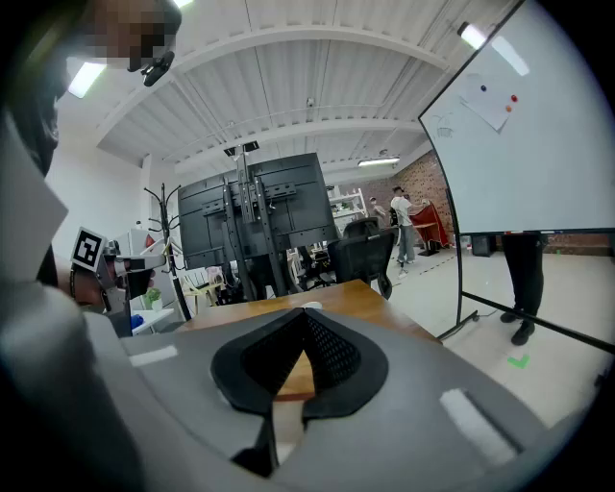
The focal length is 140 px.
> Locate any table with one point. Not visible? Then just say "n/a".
(336,294)
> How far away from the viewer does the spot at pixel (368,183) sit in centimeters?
357.2 centimeters.
